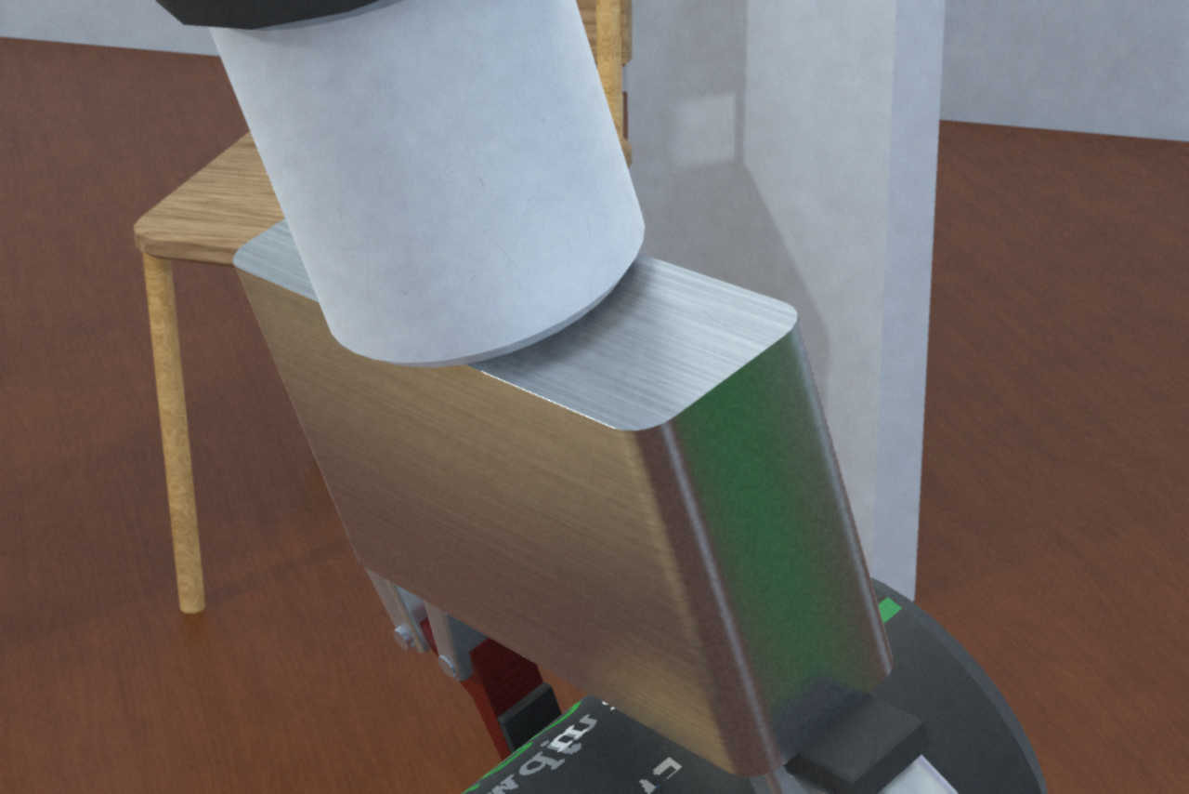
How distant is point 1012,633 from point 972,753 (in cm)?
224.5

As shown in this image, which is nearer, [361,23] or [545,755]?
[361,23]

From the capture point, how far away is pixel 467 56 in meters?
0.324

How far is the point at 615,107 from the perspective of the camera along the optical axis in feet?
8.802

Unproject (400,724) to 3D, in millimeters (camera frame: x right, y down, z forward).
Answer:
(-200, 338, 2477)

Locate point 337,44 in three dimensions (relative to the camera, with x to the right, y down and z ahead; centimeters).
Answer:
(-3.4, -4.7, 32.0)

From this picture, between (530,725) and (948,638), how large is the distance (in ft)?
0.270

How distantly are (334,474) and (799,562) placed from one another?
0.337 ft

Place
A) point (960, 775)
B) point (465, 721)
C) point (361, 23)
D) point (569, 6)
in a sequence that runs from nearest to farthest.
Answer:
point (361, 23)
point (569, 6)
point (960, 775)
point (465, 721)

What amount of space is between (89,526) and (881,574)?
945 mm

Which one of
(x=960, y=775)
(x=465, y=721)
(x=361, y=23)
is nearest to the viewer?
(x=361, y=23)

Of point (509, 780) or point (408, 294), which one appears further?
point (509, 780)

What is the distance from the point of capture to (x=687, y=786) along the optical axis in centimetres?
40.4

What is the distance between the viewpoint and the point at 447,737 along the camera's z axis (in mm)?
2455

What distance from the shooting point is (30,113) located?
419.1cm

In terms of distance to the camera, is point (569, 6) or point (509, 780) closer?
point (569, 6)

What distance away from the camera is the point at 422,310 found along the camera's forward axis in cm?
34.2

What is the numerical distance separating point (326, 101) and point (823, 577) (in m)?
0.099

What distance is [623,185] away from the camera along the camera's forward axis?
1.161ft

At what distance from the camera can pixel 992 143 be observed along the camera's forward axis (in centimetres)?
398.9

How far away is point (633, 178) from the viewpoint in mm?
3264

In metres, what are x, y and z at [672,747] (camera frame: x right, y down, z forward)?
(0.013, 0.060, 0.409)

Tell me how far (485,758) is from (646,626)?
210.0 cm
